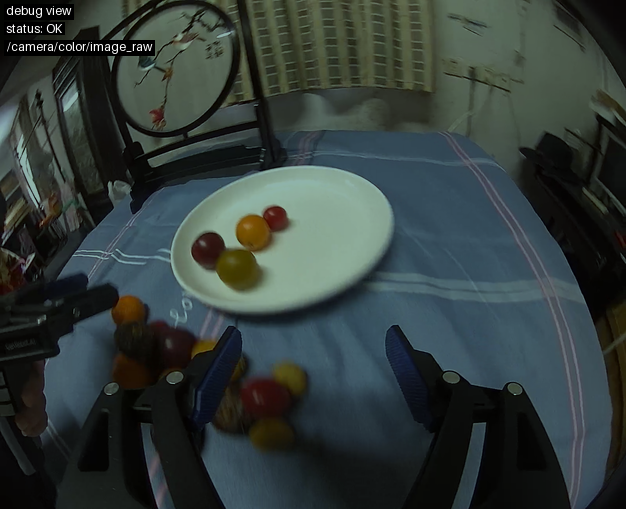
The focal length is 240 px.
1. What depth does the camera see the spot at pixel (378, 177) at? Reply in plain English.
The spot at pixel (378, 177) has a depth from the camera of 36.9 centimeters.
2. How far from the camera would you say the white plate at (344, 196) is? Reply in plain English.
The depth at the white plate at (344, 196) is 31.4 centimeters.
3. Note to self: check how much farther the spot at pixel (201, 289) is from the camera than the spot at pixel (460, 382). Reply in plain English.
In this image, the spot at pixel (201, 289) is behind the spot at pixel (460, 382) by roughly 15.0 centimeters.
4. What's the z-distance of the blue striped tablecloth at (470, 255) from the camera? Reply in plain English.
The camera sees the blue striped tablecloth at (470, 255) at a depth of 22.9 centimeters.
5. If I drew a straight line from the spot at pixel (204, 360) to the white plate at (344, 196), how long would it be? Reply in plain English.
The 3D distance between the spot at pixel (204, 360) and the white plate at (344, 196) comes to 27.9 centimeters.
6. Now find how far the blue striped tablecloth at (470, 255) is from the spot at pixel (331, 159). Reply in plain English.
Between the spot at pixel (331, 159) and the blue striped tablecloth at (470, 255), the distance is 31.9 centimeters.
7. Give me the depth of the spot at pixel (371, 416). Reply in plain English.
The spot at pixel (371, 416) sits 14.3 centimeters from the camera.
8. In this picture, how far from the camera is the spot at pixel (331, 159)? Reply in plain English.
Measured from the camera, the spot at pixel (331, 159) is 43.7 centimeters away.
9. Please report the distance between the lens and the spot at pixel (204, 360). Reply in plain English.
The estimated depth of the spot at pixel (204, 360) from the camera is 8.2 centimeters.
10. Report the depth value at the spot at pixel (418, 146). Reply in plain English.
In camera coordinates, the spot at pixel (418, 146) has a depth of 44.7 centimeters.
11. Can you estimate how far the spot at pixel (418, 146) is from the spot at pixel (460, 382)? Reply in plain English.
The direct distance between the spot at pixel (460, 382) and the spot at pixel (418, 146) works out to 51.7 centimeters.
